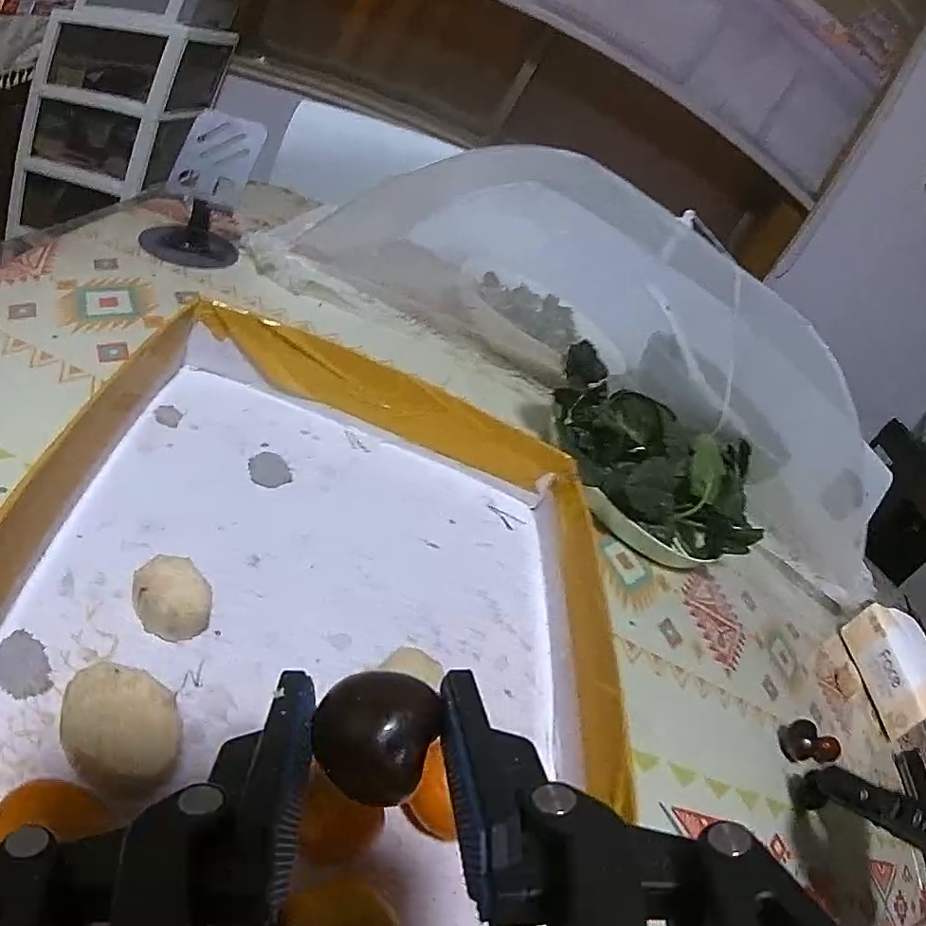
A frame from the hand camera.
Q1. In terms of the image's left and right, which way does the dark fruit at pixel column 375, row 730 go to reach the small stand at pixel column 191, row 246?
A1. left

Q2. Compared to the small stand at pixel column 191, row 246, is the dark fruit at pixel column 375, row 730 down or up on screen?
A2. down

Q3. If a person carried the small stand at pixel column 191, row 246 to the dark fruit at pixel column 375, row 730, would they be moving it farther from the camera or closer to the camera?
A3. closer

